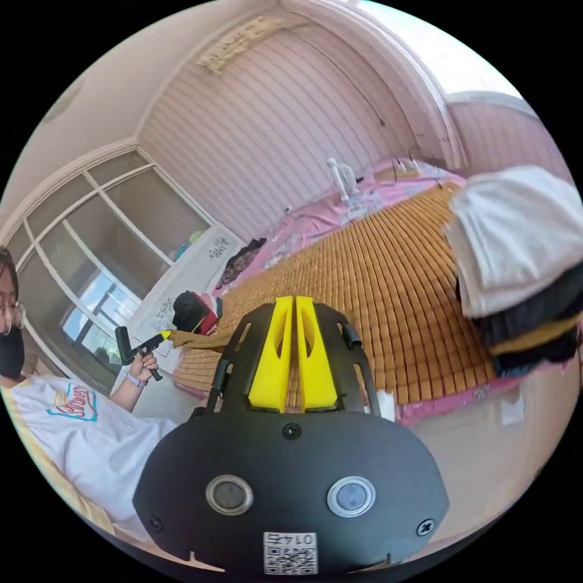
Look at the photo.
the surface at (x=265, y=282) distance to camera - 1.15 m
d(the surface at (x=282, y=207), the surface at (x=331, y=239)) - 1.41 m
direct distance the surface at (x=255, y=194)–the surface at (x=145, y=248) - 1.50 m
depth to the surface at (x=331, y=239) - 0.94 m
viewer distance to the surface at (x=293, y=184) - 1.78 m
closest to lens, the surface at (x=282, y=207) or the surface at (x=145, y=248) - The surface at (x=145, y=248)
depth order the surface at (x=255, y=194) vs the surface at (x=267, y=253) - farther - The surface at (x=255, y=194)
